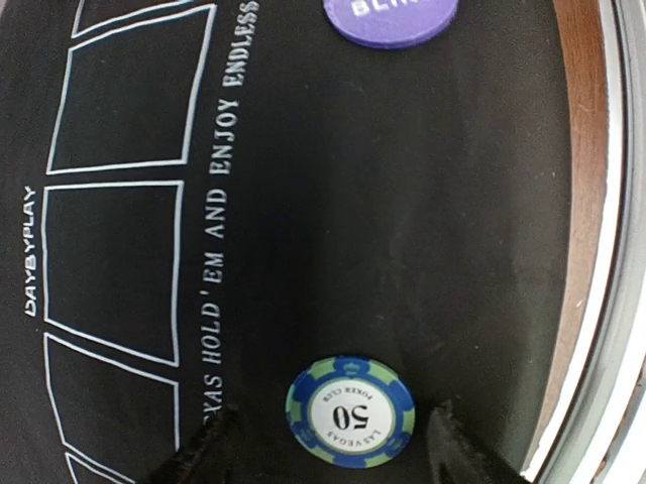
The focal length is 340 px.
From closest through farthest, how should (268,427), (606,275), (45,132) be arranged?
(606,275), (268,427), (45,132)

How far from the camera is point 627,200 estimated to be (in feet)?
0.277

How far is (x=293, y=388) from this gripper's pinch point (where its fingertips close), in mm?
18

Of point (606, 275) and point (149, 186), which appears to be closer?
point (606, 275)

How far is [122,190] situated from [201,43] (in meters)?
0.067

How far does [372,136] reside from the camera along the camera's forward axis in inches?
3.86

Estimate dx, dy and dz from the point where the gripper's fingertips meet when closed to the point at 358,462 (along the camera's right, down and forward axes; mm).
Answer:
(8, 17, 3)

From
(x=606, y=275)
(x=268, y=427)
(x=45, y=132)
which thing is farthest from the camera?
(x=45, y=132)

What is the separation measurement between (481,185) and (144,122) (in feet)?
0.415

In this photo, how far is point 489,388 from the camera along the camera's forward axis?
90 mm

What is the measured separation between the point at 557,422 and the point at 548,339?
3.6 cm

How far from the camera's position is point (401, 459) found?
3.80 inches

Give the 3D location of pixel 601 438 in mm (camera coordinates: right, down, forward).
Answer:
(99, 69, 85)

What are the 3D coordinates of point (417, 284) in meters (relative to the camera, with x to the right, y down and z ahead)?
(0.025, 0.010, 0.096)

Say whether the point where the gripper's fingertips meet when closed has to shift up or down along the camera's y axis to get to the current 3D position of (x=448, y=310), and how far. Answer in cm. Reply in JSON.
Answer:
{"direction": "up", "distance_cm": 3.5}

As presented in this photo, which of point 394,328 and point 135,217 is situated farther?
point 135,217

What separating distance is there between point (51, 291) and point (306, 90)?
0.511ft

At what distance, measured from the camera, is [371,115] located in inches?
3.86

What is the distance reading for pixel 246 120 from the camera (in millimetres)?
107

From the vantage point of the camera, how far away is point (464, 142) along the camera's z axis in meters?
0.092

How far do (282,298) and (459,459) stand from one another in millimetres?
70

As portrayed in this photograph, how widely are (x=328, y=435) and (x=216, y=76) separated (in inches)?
5.18

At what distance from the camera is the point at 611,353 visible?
3.38 inches

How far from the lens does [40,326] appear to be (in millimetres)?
135

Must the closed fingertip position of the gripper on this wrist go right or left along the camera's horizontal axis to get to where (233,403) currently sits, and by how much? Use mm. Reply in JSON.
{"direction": "left", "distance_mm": 37}

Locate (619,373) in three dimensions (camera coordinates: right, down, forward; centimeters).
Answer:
(10.1, 4.3, 8.5)
